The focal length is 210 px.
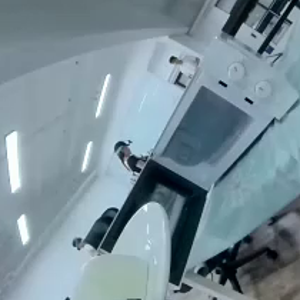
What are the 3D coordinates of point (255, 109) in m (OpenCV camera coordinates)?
(0.274, -0.114, 0.544)

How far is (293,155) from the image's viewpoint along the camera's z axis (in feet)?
1.315

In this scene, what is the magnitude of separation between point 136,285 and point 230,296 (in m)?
1.030

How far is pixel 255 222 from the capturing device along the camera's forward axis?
47.9cm

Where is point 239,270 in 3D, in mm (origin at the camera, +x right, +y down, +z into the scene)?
(666, 869, 1355)

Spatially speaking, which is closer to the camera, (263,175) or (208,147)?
(263,175)

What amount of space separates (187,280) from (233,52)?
886 mm

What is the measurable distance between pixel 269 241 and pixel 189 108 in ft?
3.982

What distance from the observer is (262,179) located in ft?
1.519

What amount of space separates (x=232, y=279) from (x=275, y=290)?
322 mm

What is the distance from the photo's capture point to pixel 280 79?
18.53 inches

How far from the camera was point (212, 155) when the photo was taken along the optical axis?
0.671 meters

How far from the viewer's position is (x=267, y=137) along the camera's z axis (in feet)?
1.780

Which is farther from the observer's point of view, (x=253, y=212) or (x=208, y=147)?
(x=208, y=147)

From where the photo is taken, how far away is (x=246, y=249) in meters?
1.447

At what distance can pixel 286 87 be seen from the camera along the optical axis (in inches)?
18.62

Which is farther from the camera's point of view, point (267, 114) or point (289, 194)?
point (267, 114)
